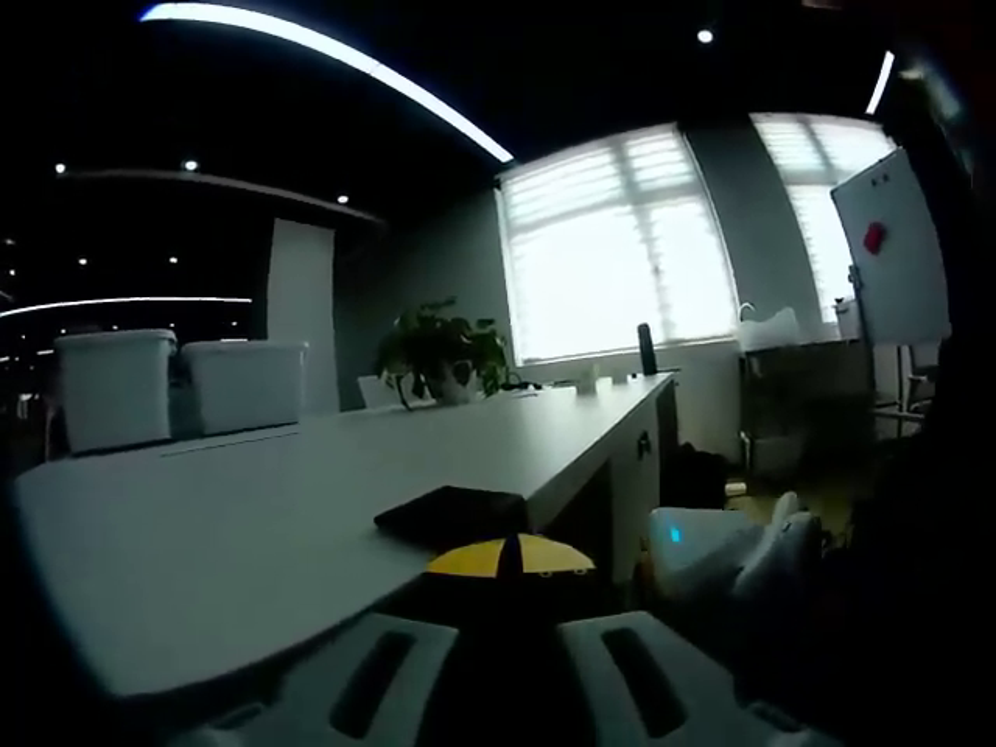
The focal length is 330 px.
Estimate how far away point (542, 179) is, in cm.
245.4
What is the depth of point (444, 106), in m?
1.530
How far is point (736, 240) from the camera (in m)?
1.703
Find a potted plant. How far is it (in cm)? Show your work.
Location: (438, 349)
Edge pixels: (375, 369), (503, 339)
Size in the image = √((503 - 375)² + (369 - 339)²) = 131 px
True size ≈ 40.5 cm
Depth = focal length · true size / size in the image = 330 · 40.5 / 131 = 102.0 cm
